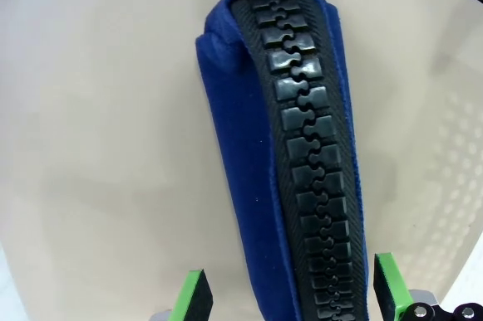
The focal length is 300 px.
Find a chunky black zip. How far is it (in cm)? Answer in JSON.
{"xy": [279, 18], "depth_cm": 7.5}
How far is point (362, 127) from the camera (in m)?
0.173
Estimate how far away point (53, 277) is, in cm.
22.0
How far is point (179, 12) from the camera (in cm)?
14.6
